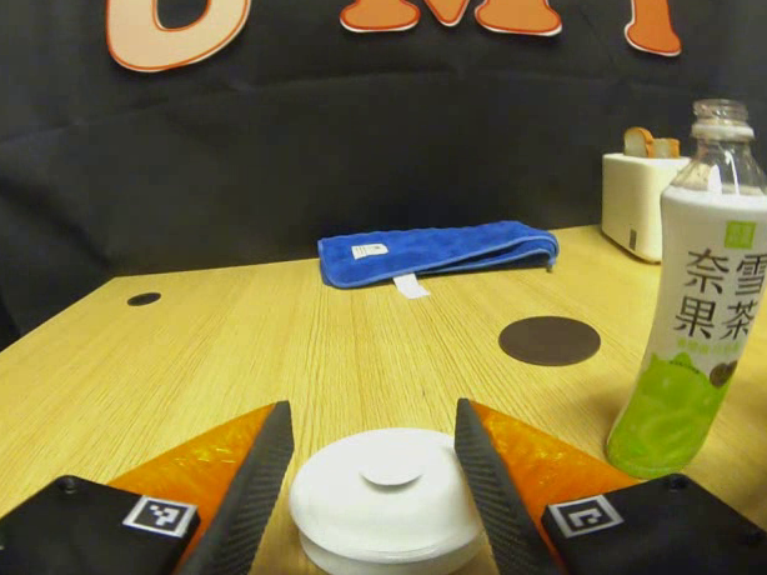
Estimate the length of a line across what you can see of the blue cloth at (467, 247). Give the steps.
Real size ≈ 35.9 cm
Endpoints: (321, 264), (554, 238)
Size in pixels = √((554 - 321)² + (264 - 238)²) = 234 px
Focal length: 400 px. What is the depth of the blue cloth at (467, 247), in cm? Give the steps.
Depth = focal length × real size / size in pixels = 400 × 35.9 / 234 = 61.4 cm
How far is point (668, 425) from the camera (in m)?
0.129
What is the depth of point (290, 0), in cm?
52.8
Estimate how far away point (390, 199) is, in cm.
65.7
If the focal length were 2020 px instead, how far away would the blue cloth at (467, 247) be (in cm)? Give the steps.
Depth = focal length × real size / size in pixels = 2020 × 35.9 / 234 = 309.9 cm
